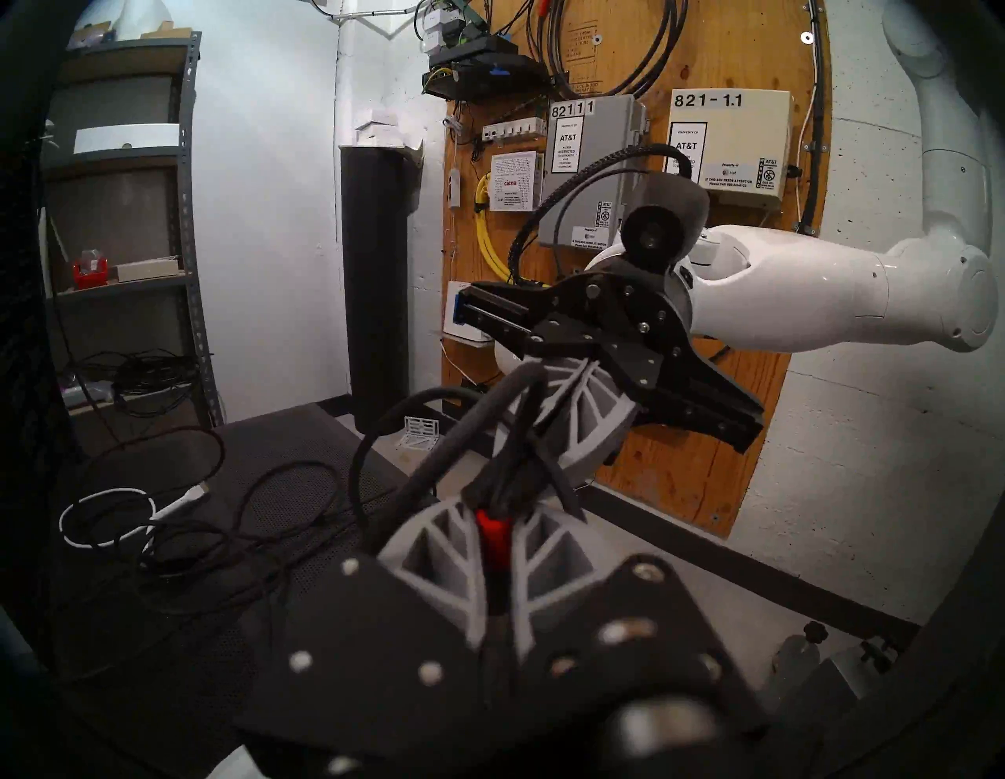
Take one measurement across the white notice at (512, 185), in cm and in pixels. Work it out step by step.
True size ~ 17.1 cm
Endpoints: (511, 211), (514, 152)
Size in pixels = sqrt((514 - 511)**2 + (211 - 152)**2) = 59 px
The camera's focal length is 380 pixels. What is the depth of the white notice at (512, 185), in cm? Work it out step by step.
Depth = focal length * true size / size in pixels = 380 * 17.1 / 59 = 110.1 cm
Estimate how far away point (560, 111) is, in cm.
88.9
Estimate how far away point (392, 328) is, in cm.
165.1
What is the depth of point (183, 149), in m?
0.910
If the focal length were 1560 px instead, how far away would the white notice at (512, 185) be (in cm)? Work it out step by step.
Depth = focal length * true size / size in pixels = 1560 * 17.1 / 59 = 452.1 cm
